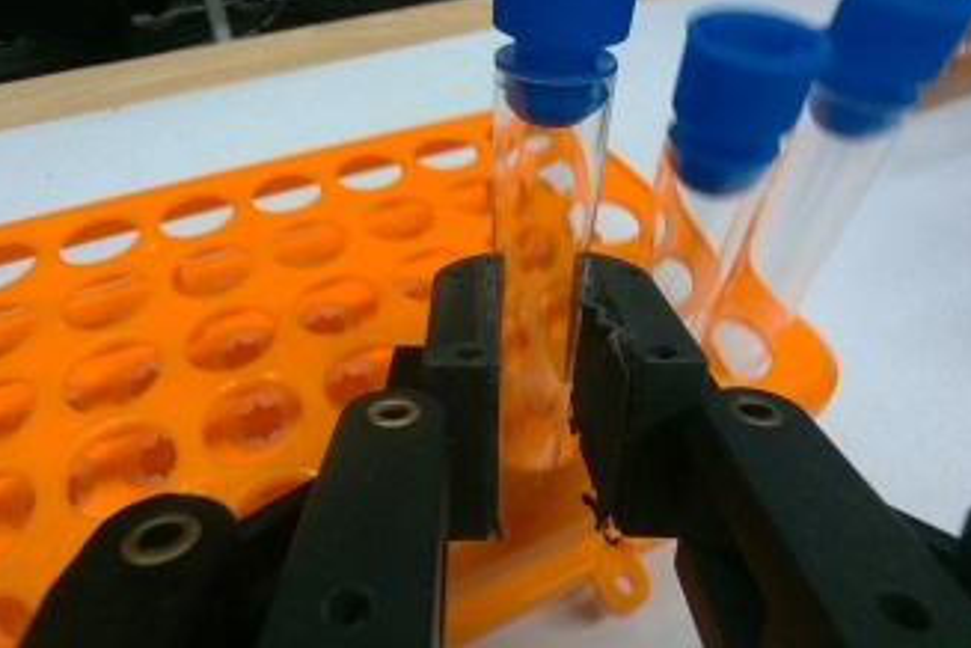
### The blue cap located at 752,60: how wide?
1.4 cm.

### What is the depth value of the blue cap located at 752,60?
7.1 cm.

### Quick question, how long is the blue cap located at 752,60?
2.2 cm.

